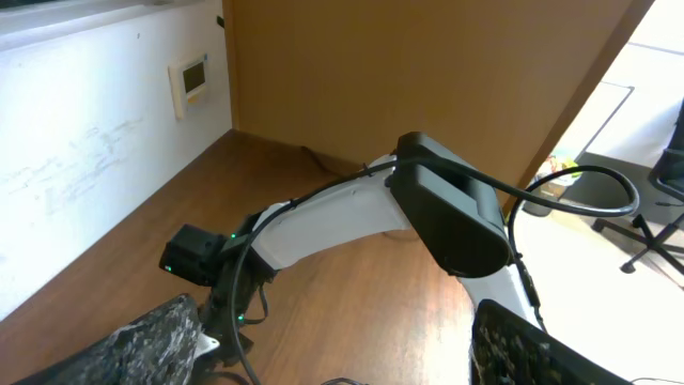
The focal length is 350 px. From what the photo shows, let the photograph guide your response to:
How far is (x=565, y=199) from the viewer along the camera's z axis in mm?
2691

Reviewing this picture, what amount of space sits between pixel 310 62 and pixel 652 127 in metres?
2.453

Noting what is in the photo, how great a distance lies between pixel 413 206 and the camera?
0.299 meters

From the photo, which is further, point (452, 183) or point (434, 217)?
point (452, 183)

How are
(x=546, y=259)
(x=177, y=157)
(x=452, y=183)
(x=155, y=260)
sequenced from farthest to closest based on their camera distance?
(x=546, y=259) > (x=177, y=157) > (x=155, y=260) > (x=452, y=183)

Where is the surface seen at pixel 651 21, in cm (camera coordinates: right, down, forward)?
(169.0, -93.8, 188.4)

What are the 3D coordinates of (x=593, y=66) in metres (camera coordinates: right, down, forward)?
(0.516, -0.260, 0.705)

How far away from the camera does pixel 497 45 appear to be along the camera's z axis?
734mm

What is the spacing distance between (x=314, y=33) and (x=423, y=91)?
297 millimetres

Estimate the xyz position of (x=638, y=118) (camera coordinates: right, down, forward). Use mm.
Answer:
(1887, -480, 2188)

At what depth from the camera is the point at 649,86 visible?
2.061 metres

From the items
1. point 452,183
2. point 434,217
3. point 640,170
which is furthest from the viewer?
point 640,170

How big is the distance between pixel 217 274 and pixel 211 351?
97mm

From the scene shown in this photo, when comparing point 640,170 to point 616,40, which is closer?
point 616,40

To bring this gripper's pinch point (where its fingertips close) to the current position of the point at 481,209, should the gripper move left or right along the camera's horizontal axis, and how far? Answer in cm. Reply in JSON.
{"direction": "right", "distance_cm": 12.5}

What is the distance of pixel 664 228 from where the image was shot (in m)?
2.271

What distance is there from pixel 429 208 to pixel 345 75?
0.655 m

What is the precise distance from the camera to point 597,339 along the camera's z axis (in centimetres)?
172.2

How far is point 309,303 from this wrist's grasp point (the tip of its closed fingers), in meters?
0.568

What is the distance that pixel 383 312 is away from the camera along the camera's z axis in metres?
0.641

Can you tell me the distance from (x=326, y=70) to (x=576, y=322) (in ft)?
6.017

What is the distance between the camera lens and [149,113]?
2.337 feet

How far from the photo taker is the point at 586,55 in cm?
69.9

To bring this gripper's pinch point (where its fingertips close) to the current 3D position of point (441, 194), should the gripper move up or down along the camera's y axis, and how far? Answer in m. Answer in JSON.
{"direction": "up", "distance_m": 0.033}

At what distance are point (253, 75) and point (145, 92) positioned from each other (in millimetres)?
322

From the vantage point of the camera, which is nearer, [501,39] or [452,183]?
[452,183]

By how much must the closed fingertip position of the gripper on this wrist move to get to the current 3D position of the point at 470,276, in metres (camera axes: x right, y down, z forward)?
(0.126, 0.047, 0.243)
